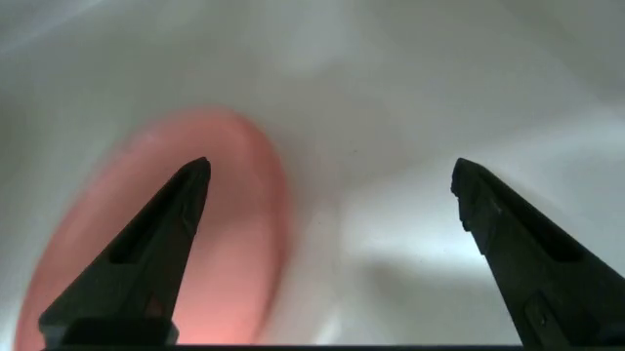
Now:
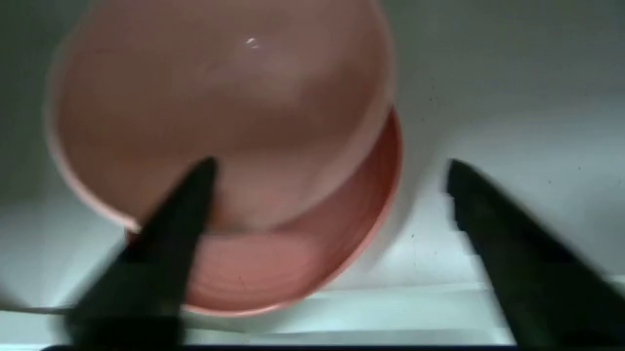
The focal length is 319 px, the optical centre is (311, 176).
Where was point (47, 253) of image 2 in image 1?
out of view
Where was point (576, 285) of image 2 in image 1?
on the gripper
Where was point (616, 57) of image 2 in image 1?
[538, 85]
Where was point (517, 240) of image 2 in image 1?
on the gripper
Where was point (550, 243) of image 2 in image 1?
on the gripper
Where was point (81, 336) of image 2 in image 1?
on the gripper
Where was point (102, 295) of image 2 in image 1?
on the gripper
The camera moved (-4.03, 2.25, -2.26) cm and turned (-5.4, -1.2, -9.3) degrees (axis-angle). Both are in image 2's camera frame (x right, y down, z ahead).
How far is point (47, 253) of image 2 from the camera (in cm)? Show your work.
Match in image 1: out of view, so can't triangulate
Estimated depth ≈ 19.6 cm
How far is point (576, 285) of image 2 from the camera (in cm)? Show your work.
Match in image 1: it moves with the camera, so can't triangulate
Estimated depth ≈ 6.8 cm
